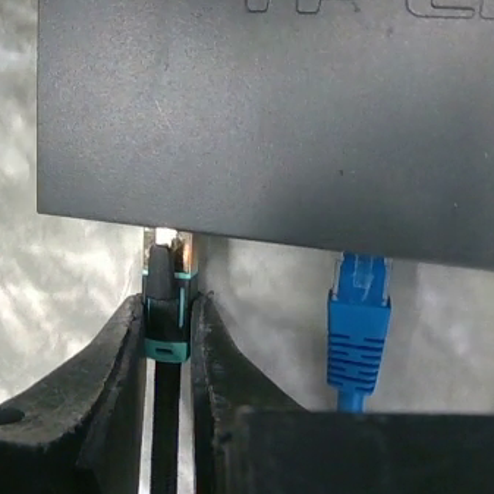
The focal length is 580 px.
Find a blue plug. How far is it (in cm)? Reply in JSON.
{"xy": [356, 321], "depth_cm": 12.4}
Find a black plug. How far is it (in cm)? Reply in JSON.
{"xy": [166, 288], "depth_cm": 13.2}
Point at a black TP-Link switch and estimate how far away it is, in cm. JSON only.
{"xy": [340, 65], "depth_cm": 10.4}
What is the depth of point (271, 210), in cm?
11.4
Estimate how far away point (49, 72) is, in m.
0.118
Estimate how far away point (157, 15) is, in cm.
11.0
